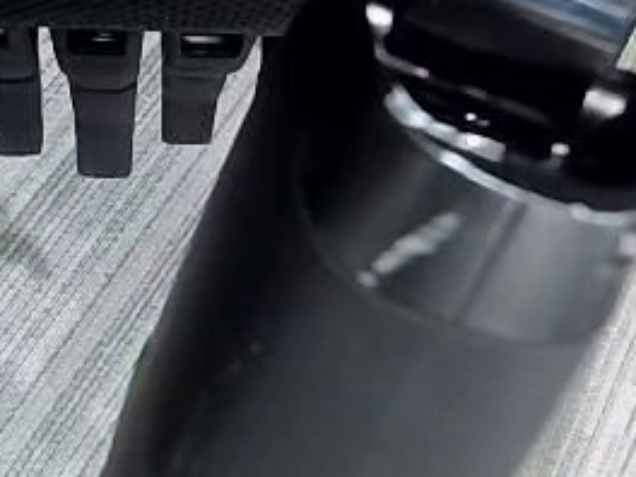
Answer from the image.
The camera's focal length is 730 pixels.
1. Ranking the spot at pixel [237, 251] and the spot at pixel [533, 468] by distance from the camera, which comes out farther?
A: the spot at pixel [533, 468]
B: the spot at pixel [237, 251]
A: the spot at pixel [533, 468]
2. From where this photo was taken, how far away is the spot at pixel [220, 266]?
A: 5 cm
B: 16 cm
C: 11 cm
D: 8 cm
D: 8 cm
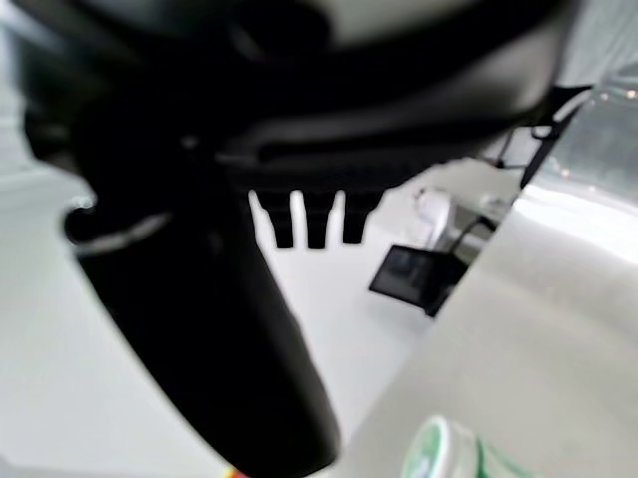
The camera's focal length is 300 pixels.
3. Ranking the spot at pixel [258, 188] and the spot at pixel [63, 38] by distance from the camera, which comes out farther?
A: the spot at pixel [63, 38]
B: the spot at pixel [258, 188]
B: the spot at pixel [258, 188]
4. From where this photo was taken, how far away is the spot at pixel [305, 382]?
A: 4 cm
B: 7 cm
C: 13 cm
B: 7 cm
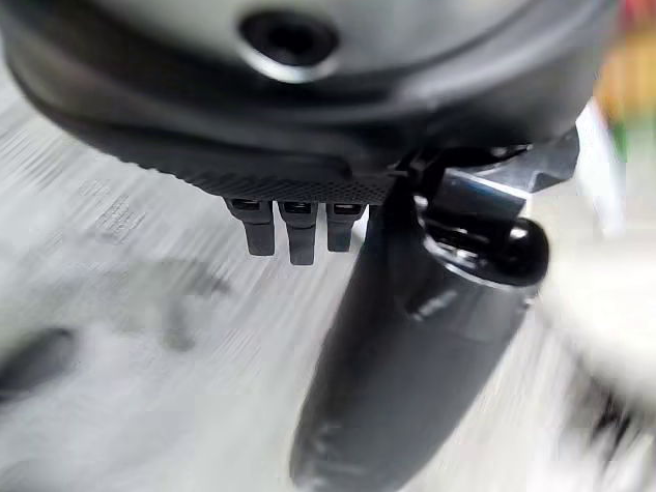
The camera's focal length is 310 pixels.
5. From where this photo was taken, how far away is the spot at pixel [205, 404]?
A: 58 cm
B: 93 cm
A: 58 cm
